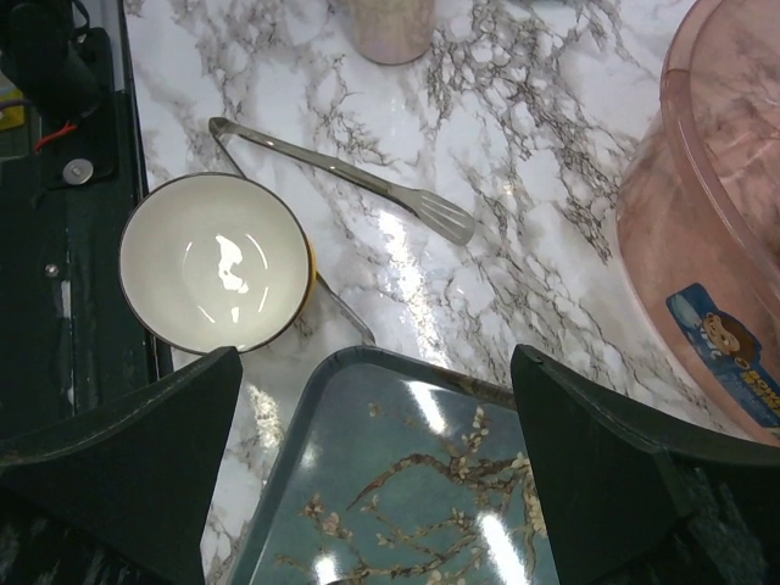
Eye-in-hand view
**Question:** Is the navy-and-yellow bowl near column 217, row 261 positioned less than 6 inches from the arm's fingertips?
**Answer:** no

